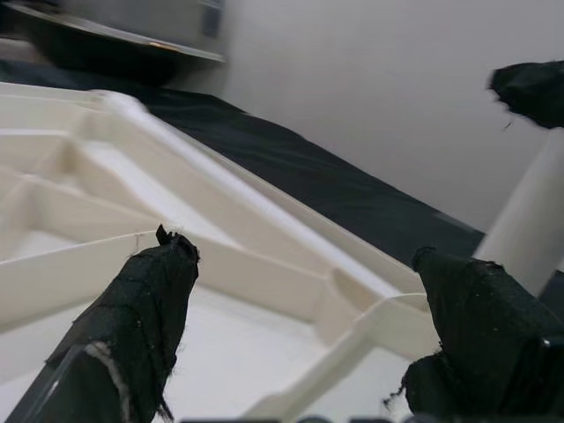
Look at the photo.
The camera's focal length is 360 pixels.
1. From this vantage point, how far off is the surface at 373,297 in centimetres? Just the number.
22.8
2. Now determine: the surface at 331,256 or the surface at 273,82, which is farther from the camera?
surface at 273,82
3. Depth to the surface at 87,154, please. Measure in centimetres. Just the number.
32.1
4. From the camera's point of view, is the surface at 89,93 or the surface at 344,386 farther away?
surface at 89,93
